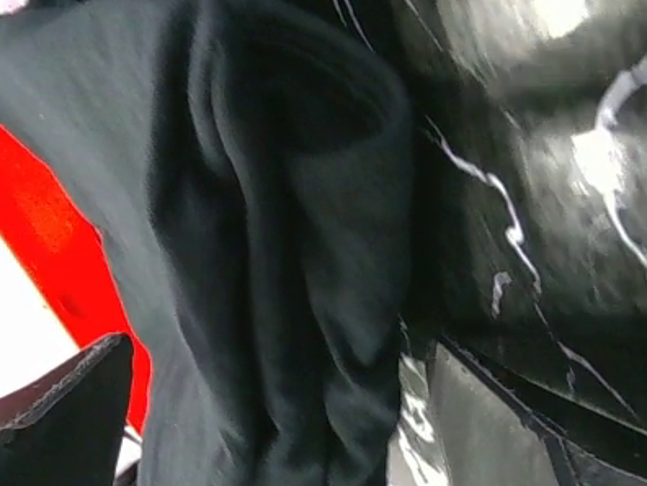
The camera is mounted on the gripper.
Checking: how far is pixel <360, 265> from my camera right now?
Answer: 4.5 inches.
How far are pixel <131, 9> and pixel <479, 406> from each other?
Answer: 4.0 inches.
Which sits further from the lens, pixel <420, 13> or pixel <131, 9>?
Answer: Pixel <131, 9>.
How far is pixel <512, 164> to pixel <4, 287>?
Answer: 34.5 inches.
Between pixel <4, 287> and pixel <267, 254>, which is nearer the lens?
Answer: Pixel <267, 254>.
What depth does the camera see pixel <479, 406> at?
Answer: 4.5 inches.
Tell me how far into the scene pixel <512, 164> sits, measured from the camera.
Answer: 3.9 inches.
